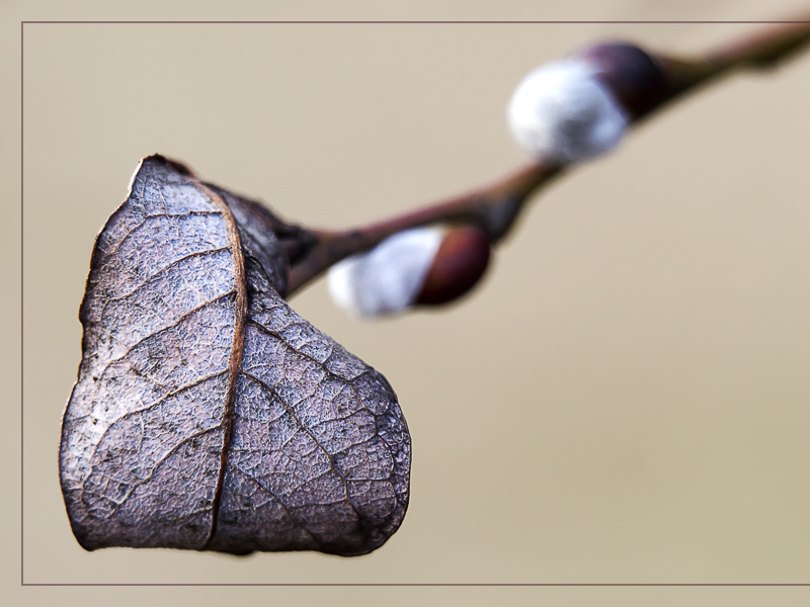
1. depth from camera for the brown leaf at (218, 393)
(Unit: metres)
0.068 metres.
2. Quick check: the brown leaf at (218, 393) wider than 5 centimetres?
No.
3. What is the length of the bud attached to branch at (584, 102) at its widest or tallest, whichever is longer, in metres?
0.012 metres.
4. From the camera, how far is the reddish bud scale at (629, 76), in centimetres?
8.4 centimetres.
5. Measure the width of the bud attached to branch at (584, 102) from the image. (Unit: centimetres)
0.7 centimetres.
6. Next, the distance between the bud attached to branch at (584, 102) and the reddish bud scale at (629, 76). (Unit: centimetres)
0.4 centimetres.
